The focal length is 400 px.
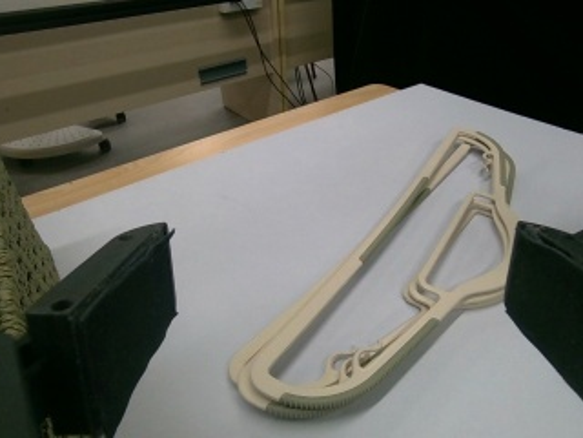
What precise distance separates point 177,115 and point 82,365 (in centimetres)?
224.9

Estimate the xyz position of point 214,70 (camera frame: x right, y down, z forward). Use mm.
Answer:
(-302, -580, 1548)

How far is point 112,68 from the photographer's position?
1.342 m

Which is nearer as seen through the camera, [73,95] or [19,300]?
[19,300]

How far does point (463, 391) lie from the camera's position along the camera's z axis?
24.4 centimetres

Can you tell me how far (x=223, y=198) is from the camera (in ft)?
1.410

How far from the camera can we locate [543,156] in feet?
1.540

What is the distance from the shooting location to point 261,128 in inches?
24.20

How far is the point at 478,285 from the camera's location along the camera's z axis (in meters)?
0.307

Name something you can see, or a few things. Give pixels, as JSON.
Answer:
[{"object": "hanger", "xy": [396, 281]}]

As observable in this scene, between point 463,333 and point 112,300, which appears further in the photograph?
point 463,333

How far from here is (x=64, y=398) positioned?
0.209 ft

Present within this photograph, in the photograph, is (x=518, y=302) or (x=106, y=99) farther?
(x=106, y=99)

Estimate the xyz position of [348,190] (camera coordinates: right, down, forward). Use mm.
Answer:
(63, -31, 430)

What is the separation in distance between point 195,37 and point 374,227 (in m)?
1.327

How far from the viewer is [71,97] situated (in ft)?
4.321

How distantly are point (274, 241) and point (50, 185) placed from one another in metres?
1.607

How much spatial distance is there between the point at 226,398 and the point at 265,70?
1.591 meters
